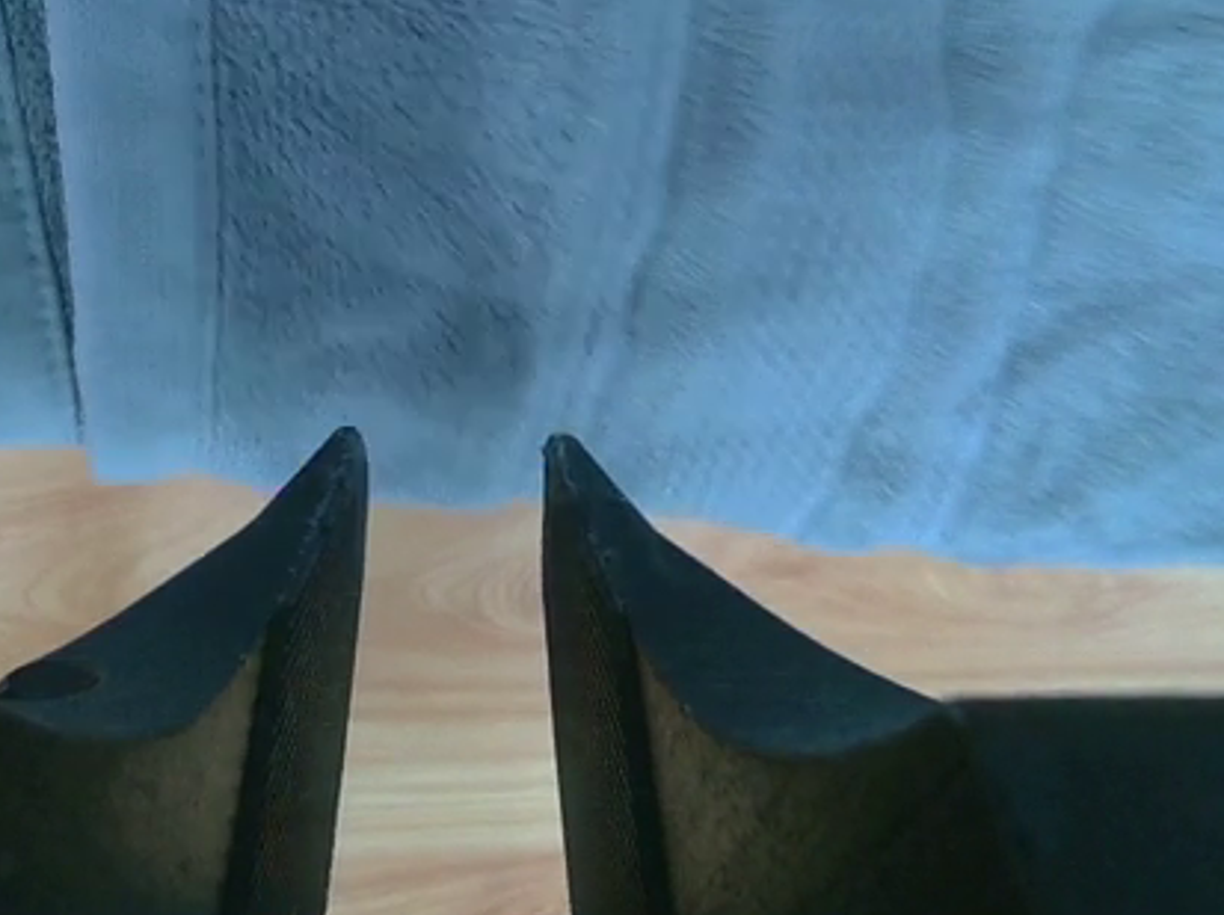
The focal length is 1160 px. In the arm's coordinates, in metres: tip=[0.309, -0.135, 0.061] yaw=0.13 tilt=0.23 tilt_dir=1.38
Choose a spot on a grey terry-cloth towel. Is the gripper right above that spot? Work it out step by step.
Grey terry-cloth towel: at (780, 42)
Going straight down, the gripper lands at: (444, 367)
Gap right in the picture ≈ 0.043 m
Gap up in the picture ≈ 0.045 m
Picture right, in the arm's axes = (cos(yaw), sin(yaw)) = (cos(0.13), sin(0.13)) = (0.992, 0.130)
Picture up, in the arm's axes = (-sin(yaw), cos(yaw)) = (-0.130, 0.992)
Move = gap right × picture right + gap up × picture up = 0.043 × (0.992, 0.130) + 0.045 × (-0.130, 0.992) = (0.037, 0.050) m
Target = tip + move = (0.309, -0.135) + (0.037, 0.050) = (0.346, -0.085) m
Length of the move = √(0.037² + 0.050²) = 0.062 m
Lined up (within 0.02 m)? 0.062 ≥ 0.02, so no
